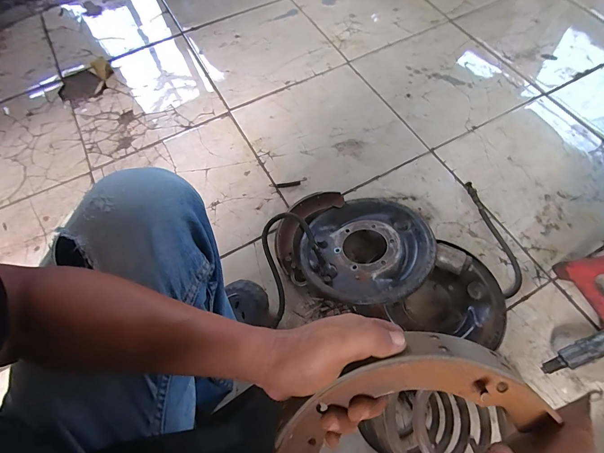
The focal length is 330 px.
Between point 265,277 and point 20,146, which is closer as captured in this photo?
point 265,277

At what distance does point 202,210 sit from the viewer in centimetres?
37.7

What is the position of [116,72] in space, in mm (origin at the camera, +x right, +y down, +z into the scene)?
(-575, -477, 1024)

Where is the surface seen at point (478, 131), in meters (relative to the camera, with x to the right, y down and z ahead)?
(0.468, -0.252, 0.877)

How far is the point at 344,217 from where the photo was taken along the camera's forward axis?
0.772 metres

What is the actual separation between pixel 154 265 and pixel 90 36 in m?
1.147

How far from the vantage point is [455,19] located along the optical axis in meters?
1.096

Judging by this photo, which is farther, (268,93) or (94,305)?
(268,93)

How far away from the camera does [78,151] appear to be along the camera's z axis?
897mm

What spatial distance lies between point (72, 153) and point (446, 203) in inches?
38.85

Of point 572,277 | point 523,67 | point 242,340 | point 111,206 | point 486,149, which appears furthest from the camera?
point 523,67

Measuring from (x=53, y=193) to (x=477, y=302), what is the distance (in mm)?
1009

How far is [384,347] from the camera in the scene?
23.7cm

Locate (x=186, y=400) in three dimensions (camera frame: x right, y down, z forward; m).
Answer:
(-0.134, 0.202, 0.384)

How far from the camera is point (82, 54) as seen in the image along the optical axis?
3.413ft

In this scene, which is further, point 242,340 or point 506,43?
point 506,43

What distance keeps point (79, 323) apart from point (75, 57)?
1129 mm

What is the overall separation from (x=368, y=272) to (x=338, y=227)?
6.11 inches

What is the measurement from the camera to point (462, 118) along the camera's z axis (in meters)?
0.902

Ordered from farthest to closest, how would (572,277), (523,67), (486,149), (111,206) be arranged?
(523,67), (486,149), (572,277), (111,206)

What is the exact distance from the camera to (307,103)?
961mm

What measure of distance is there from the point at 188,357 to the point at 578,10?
4.907 ft

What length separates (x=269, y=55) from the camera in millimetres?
1034
